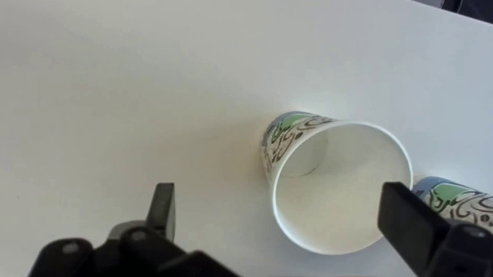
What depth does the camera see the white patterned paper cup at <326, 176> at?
328 millimeters
